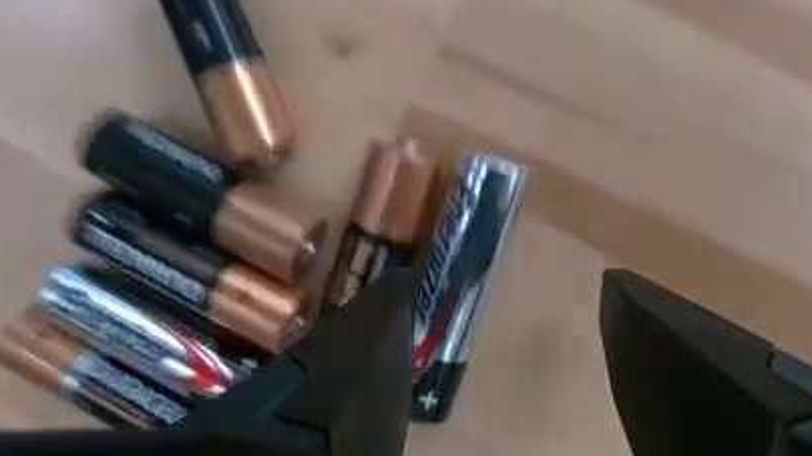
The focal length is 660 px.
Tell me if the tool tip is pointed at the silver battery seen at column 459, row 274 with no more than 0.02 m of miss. Yes
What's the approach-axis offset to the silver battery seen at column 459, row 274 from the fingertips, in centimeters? 0.8 cm
